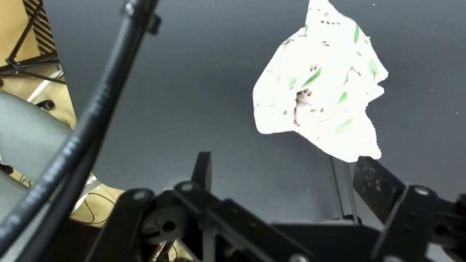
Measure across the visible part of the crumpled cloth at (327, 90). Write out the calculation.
Actual span ≈ 10.2 cm
Opposite edges: (310, 141), (352, 19)
Span in pixels = sqrt((352 - 310)^2 + (141 - 19)^2) = 129 px
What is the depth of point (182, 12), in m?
0.453
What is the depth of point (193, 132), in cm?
57.2
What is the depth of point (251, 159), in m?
0.569
